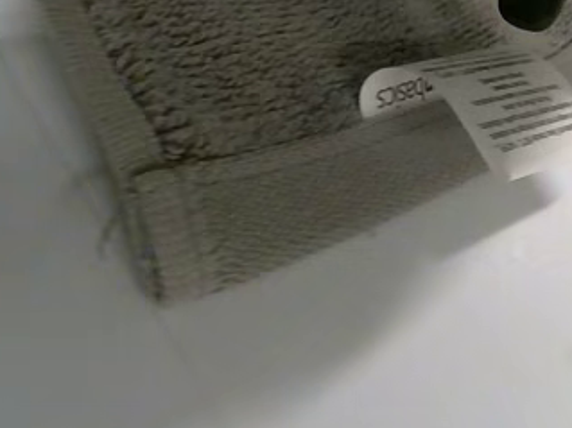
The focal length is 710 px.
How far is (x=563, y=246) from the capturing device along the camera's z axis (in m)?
0.243

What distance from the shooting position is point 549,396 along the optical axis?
21.2 centimetres

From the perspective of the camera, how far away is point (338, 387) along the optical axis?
184mm

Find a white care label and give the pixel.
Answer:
(494, 102)

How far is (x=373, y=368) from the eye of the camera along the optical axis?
19.0cm

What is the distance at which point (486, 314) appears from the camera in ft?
0.703
